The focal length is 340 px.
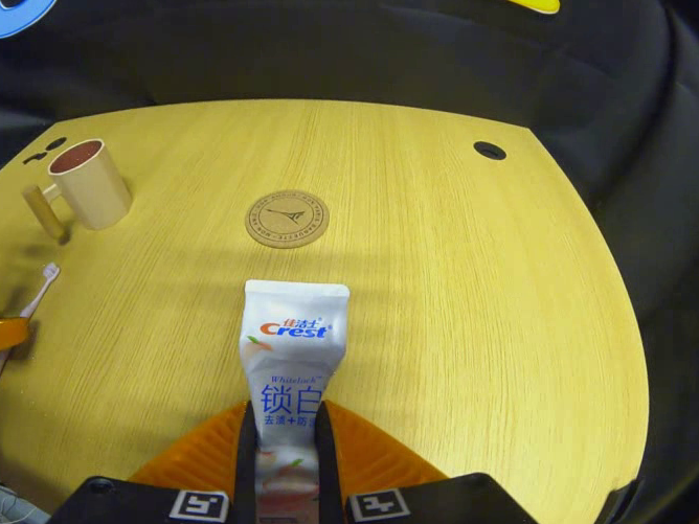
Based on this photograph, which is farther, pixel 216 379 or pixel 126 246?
pixel 126 246

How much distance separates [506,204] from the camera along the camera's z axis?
0.402 meters

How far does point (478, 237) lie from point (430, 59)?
355mm

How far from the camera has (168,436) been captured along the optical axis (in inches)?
7.66

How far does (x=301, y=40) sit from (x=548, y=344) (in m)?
0.570

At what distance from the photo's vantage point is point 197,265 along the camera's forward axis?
1.005ft

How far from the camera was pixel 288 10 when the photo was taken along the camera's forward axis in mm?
375

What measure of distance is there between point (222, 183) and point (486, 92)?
1.598ft

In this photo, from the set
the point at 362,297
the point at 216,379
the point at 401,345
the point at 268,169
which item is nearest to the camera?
the point at 216,379

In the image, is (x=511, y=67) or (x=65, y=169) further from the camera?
(x=511, y=67)

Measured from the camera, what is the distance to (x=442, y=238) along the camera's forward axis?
353mm

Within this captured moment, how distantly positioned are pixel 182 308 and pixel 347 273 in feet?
0.514

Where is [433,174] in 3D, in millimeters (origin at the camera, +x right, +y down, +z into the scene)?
(117, -131, 432)

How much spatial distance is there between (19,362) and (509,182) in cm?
65.0

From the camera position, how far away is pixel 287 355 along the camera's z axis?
122 millimetres

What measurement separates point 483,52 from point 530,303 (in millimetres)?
447

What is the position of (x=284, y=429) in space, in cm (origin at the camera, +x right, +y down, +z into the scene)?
(-2.3, 7.7, 11.9)

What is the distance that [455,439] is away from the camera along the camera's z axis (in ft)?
0.713

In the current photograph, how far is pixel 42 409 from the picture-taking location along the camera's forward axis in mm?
177

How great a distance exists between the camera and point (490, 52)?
421 millimetres

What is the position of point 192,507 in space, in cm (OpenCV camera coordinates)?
(-3.3, 6.9, 5.5)

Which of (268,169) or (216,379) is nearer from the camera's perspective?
(216,379)

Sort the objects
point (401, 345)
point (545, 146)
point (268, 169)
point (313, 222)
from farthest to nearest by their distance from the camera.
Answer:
1. point (545, 146)
2. point (268, 169)
3. point (313, 222)
4. point (401, 345)
